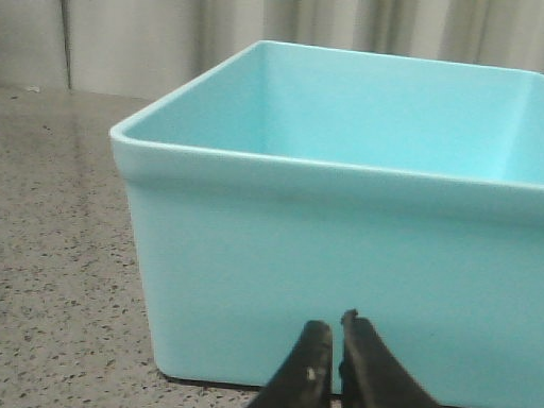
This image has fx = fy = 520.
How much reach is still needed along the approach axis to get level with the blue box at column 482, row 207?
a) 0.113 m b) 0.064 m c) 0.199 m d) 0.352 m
b) 0.064 m
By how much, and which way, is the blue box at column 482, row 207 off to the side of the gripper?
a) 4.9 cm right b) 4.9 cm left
a) 4.9 cm right
